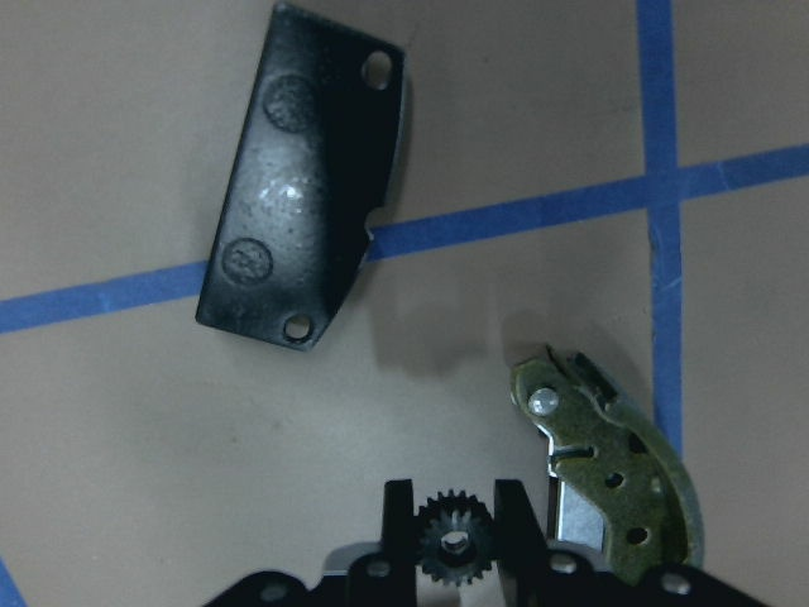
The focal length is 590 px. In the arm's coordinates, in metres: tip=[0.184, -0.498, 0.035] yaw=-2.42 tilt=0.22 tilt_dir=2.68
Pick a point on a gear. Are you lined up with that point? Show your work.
Gear: at (468, 557)
Going straight down, the gripper lands at: (453, 516)
Offset right in the image ≈ 0.002 m
Offset up in the image ≈ -0.001 m
Image right, in the arm's axes = (cos(yaw), sin(yaw)) = (cos(-2.42), sin(-2.42)) = (-0.751, -0.661)
Image up, in the arm's axes = (-sin(yaw), cos(yaw)) = (0.661, -0.751)
Move = offset right · image right + offset up · image up = 0.002 · (-0.751, -0.661) + (-0.001) · (0.661, -0.751) = (-0.002, -0.001) m
Goal = tip + move = (0.184, -0.498) + (-0.002, -0.001) = (0.182, -0.499) m
Distance to move = √((-0.002)² + (-0.001)²) = 0.002 m
Lined up (within 0.02 m)? 0.002 < 0.02, so yes
